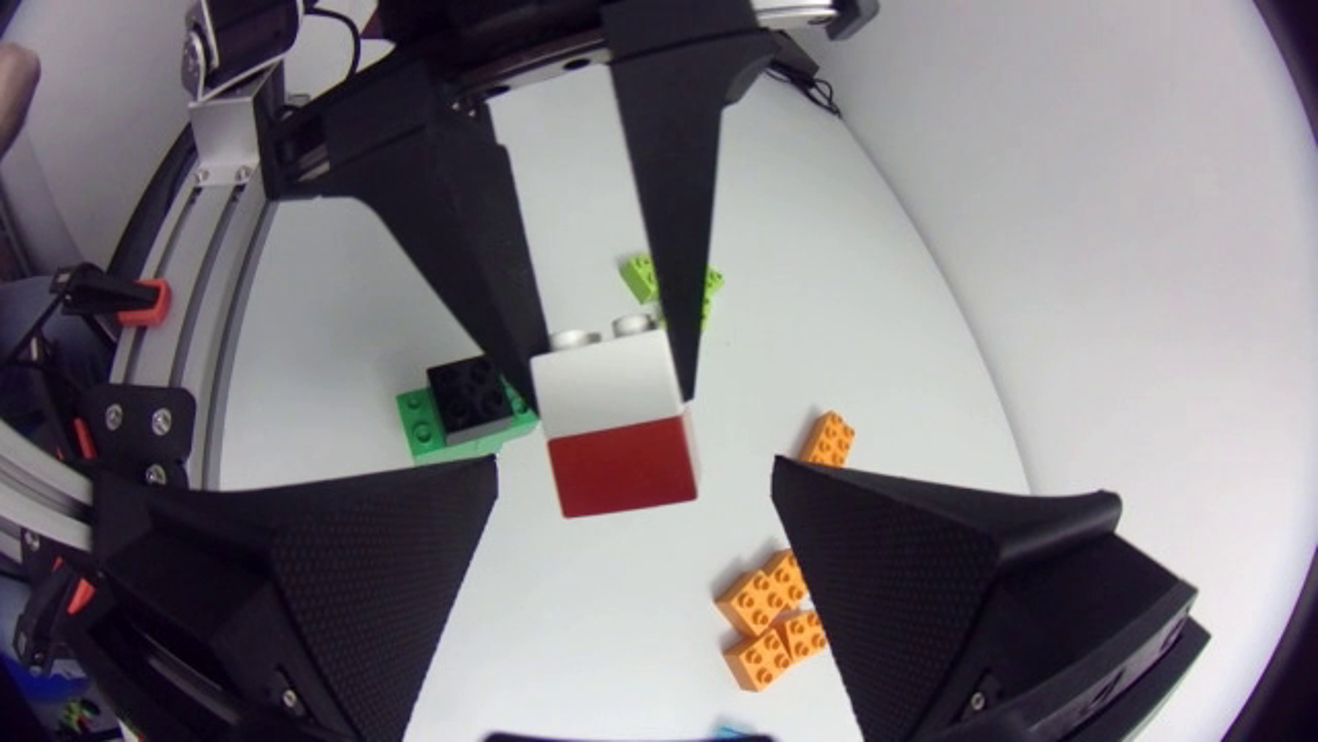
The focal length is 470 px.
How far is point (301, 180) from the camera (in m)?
0.097
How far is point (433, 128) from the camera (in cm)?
8.0
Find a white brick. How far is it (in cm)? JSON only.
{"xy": [604, 382], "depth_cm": 10.2}
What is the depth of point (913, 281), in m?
0.587
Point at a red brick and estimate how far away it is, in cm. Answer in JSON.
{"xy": [620, 464], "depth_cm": 10.1}
